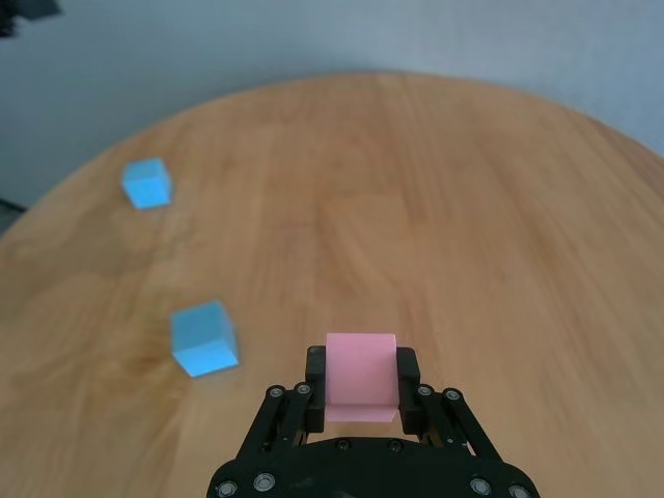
How long would a straight line from the light blue building block near (x=204, y=336) to the pink building block near (x=360, y=375) be? Answer: about 11.4 cm
What distance separates the light blue building block near (x=204, y=336) from the camera? Answer: about 23.7 cm
How much distance separates the camera from the pink building block near (x=360, y=375)? Answer: about 16.2 cm
